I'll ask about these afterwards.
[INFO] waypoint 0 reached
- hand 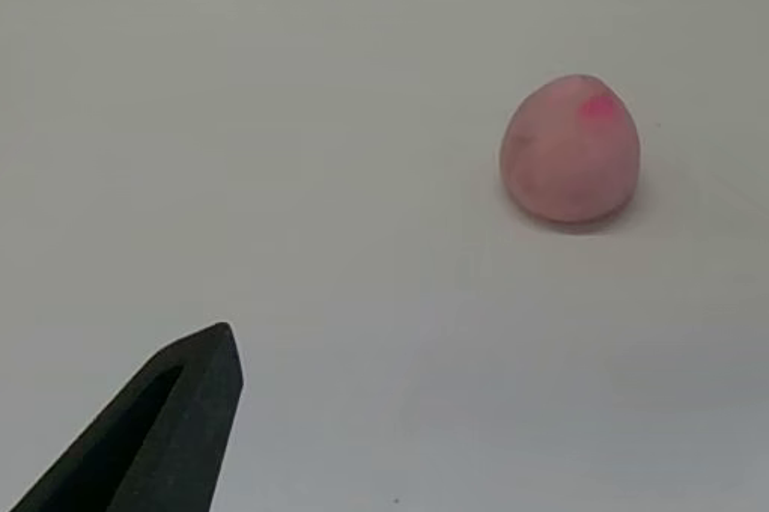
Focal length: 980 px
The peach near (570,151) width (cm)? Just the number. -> 5.8
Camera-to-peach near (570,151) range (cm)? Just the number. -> 39.0
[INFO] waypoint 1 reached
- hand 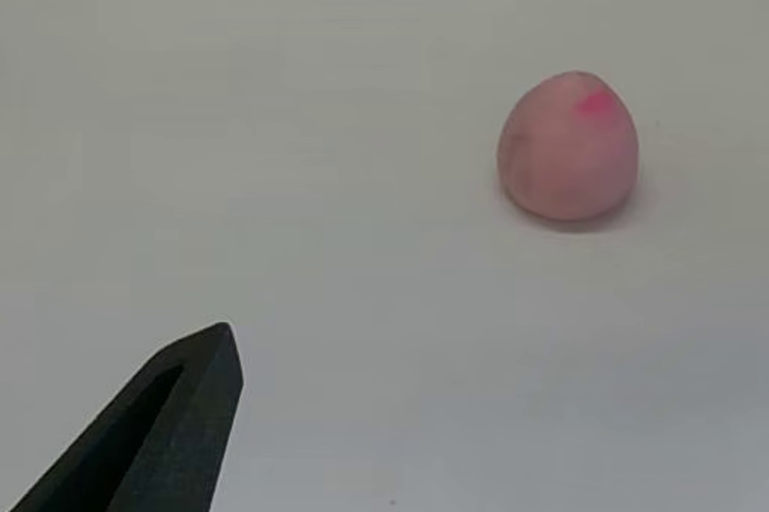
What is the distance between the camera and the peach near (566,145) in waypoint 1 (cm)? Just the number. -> 38.9
